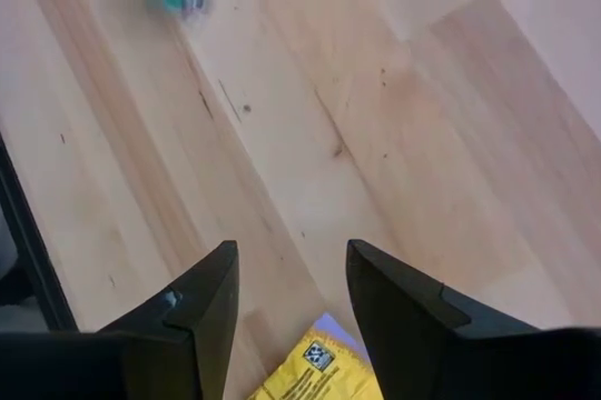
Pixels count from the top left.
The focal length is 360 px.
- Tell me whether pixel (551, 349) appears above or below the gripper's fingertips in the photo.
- below
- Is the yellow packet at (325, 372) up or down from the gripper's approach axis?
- down
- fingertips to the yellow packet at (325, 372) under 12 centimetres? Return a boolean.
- true
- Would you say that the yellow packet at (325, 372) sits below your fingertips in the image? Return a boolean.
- true
